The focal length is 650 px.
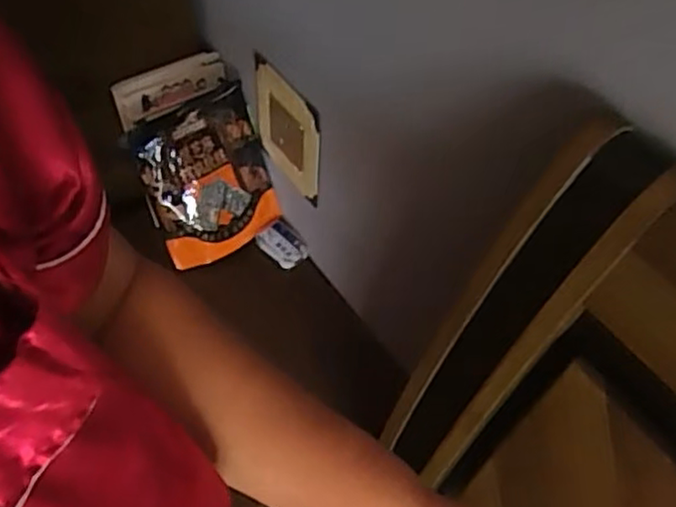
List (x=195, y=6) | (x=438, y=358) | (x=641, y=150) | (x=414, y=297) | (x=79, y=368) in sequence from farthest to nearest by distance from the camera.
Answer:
(x=195, y=6)
(x=414, y=297)
(x=438, y=358)
(x=641, y=150)
(x=79, y=368)

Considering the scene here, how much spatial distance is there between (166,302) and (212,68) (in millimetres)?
833

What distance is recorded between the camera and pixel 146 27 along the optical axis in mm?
1036

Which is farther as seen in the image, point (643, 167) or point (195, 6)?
point (195, 6)

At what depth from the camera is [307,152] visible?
3.225ft

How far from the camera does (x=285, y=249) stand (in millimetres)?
1141

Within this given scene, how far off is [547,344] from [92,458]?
1.215 feet

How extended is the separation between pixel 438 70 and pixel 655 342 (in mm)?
361

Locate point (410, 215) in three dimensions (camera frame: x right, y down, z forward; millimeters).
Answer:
(94, -50, 865)

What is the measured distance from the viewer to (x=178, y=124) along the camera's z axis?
39.60 inches

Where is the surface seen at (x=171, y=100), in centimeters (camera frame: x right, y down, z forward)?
(-27.6, -25.4, 107.3)

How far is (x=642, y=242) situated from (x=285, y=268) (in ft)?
2.56

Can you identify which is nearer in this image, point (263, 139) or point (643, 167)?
point (643, 167)

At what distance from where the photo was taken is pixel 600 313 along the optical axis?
45.2cm

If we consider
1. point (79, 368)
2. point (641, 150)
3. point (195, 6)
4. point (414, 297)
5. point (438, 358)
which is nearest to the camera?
point (79, 368)

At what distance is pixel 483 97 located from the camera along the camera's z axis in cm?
66.1

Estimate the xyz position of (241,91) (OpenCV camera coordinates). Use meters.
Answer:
(-0.161, -0.270, 1.082)

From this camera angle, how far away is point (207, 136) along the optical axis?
1059 millimetres

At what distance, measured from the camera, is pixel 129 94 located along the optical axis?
1052mm

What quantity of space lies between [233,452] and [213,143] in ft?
2.67

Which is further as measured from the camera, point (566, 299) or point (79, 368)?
point (566, 299)

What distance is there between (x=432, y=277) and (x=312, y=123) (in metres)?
0.27

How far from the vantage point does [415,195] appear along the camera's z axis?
83.8 centimetres
